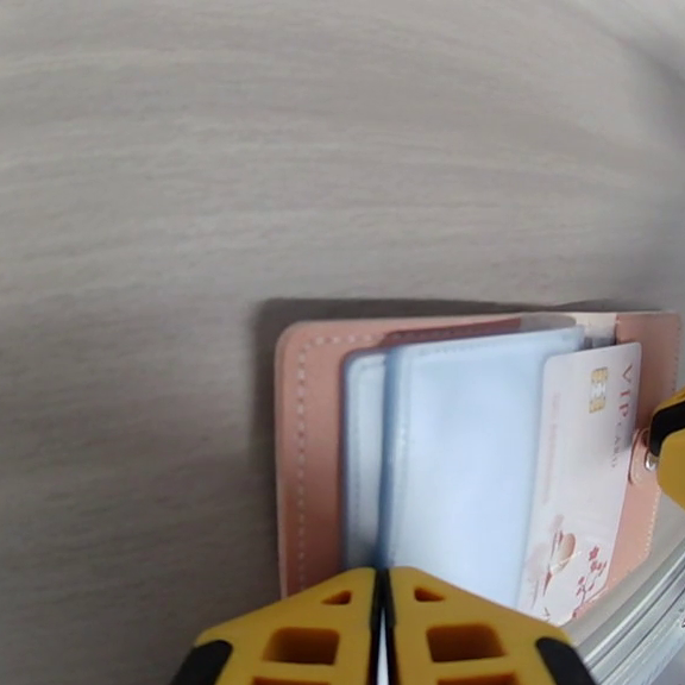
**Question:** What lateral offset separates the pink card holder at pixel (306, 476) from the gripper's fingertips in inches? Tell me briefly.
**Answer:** Probably 0.5 in to the left.

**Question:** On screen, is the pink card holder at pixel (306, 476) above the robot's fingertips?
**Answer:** Yes.

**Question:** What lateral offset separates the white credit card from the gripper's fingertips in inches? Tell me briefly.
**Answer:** Probably 2.2 in to the right.

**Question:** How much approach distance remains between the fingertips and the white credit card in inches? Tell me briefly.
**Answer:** The white credit card is 1.4 in ahead.

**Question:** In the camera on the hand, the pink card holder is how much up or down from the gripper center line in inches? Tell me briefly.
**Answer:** Roughly 1.1 in up.

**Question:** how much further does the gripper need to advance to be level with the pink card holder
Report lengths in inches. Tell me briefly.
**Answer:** Approx. 0.2 in.

